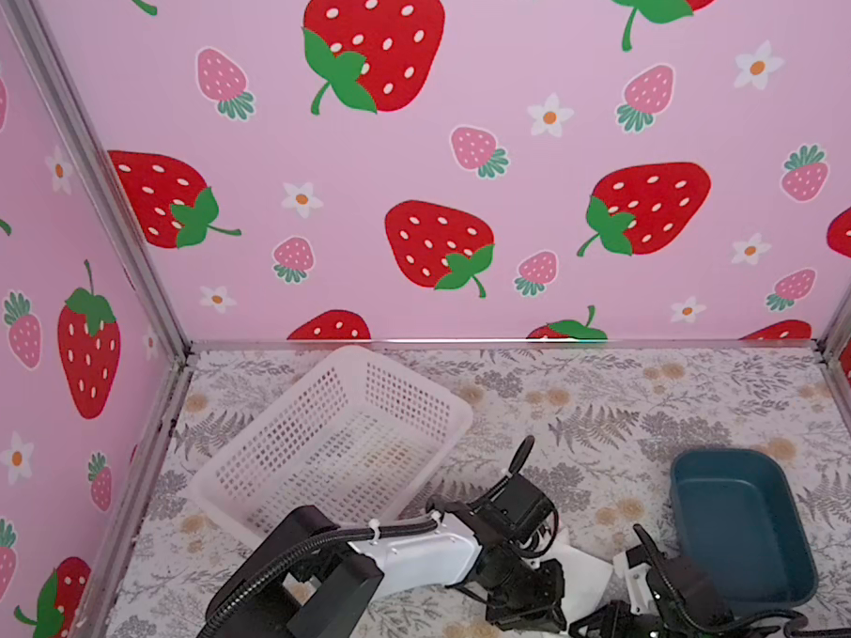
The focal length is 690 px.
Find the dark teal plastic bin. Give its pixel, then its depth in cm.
(737, 514), 101.0 cm
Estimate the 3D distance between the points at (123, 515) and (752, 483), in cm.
97.0
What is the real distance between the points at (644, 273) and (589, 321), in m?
0.136
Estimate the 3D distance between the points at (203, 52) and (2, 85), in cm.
23.7
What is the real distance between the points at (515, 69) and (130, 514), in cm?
86.6
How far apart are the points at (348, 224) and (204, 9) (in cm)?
34.3
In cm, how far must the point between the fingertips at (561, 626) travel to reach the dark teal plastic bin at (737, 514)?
32.5
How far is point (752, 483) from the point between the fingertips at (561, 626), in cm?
37.7
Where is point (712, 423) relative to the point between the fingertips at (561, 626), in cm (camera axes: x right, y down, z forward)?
28.3, -26.0, 24.3
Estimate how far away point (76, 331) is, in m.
0.970
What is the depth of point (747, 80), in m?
0.925
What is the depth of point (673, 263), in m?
1.152
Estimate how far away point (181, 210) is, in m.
1.069
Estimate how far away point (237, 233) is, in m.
1.112
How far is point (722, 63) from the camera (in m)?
0.911
